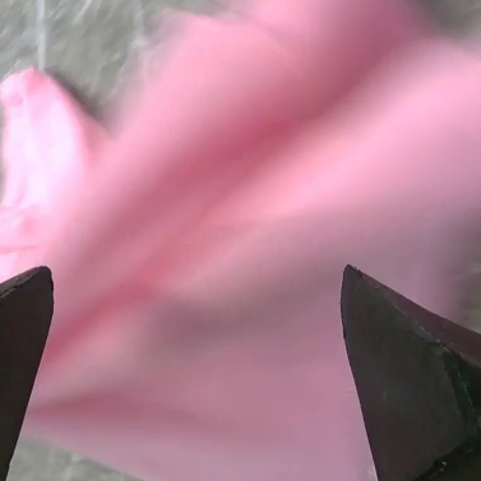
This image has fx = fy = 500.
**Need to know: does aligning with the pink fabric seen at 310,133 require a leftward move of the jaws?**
No

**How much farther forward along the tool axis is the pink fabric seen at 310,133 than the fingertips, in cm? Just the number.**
11.9

